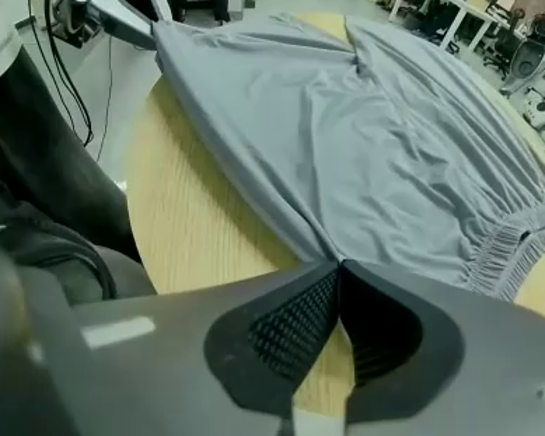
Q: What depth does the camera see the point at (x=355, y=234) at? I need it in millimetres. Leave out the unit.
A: 160
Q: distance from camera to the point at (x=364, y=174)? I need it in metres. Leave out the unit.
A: 0.17
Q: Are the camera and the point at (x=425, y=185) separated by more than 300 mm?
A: No
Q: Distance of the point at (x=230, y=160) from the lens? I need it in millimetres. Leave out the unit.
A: 176
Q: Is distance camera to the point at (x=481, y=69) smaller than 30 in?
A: No
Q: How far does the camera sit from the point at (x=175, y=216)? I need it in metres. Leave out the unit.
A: 0.18
